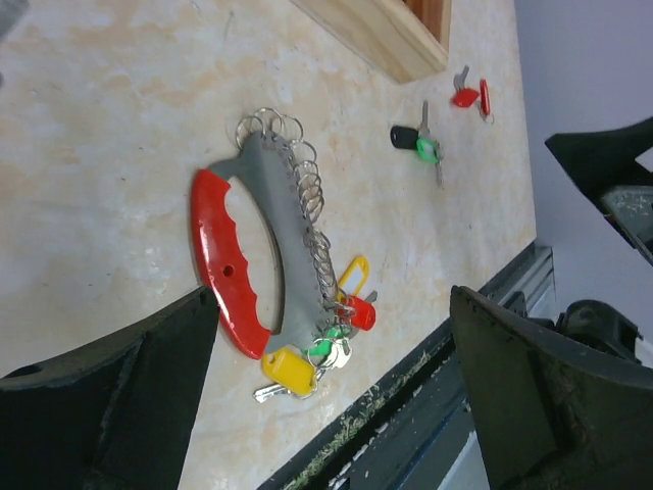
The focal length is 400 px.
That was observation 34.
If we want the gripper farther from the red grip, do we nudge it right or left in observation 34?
right
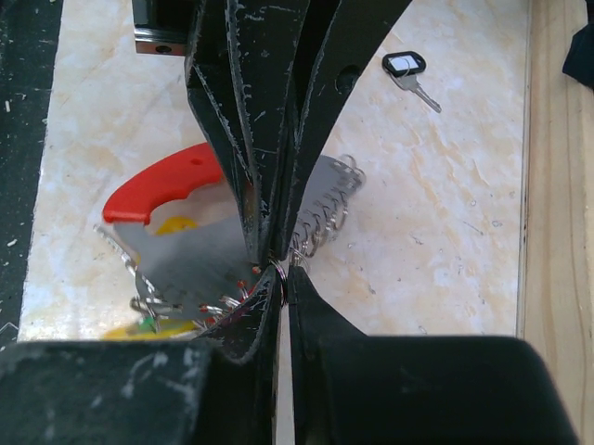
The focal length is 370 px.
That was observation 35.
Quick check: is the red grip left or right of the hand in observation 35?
left
